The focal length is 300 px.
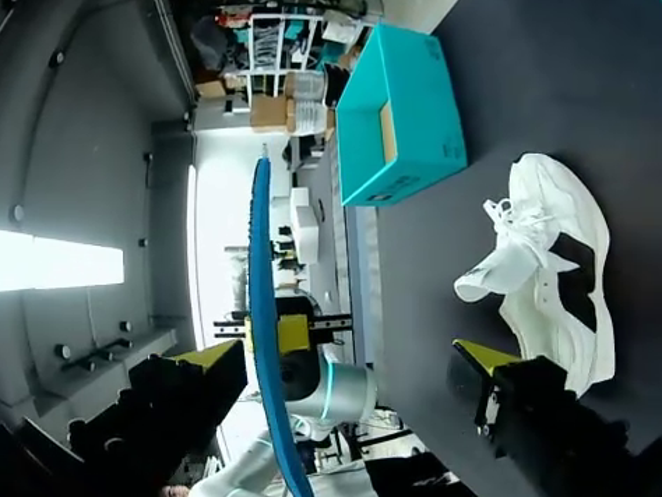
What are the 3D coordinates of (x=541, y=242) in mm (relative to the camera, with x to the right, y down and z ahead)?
(202, -4, 231)

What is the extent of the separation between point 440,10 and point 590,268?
84.37 inches

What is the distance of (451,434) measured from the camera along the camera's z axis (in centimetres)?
51.3

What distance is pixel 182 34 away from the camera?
2.999m

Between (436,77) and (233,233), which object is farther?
(233,233)

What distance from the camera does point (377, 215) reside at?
906 mm

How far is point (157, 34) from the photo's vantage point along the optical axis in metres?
2.463

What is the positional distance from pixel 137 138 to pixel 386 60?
4803mm

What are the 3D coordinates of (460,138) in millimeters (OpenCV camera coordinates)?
(223, -190, 449)

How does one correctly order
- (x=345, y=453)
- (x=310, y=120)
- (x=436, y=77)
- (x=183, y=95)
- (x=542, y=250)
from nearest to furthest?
(x=542, y=250) → (x=436, y=77) → (x=345, y=453) → (x=310, y=120) → (x=183, y=95)

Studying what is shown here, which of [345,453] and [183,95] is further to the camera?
[183,95]

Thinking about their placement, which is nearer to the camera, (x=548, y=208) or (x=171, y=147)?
(x=548, y=208)

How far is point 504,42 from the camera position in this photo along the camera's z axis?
0.987ft

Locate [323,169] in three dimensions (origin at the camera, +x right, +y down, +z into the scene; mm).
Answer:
(-51, -490, 1780)

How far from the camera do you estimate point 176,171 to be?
4.446 metres

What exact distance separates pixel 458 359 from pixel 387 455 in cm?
386.2

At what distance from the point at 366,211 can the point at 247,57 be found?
3.320 meters

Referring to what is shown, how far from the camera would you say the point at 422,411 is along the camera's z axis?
0.656 meters

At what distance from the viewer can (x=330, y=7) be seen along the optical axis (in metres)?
2.294

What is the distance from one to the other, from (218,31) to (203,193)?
9.176ft

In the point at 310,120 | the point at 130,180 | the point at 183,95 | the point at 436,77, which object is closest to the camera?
the point at 436,77

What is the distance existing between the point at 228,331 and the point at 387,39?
21.04 inches

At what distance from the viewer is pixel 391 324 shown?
2.782ft
